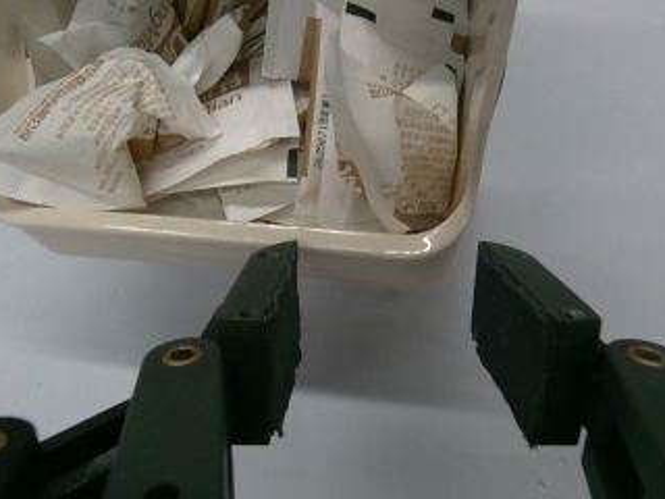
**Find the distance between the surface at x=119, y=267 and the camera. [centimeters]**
18.8 centimeters

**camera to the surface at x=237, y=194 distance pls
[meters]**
0.133 meters

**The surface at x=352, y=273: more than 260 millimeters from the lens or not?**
no

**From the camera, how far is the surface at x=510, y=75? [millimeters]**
210 millimeters

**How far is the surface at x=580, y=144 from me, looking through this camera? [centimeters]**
18.3 centimeters

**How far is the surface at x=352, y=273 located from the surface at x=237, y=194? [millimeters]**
43 millimeters

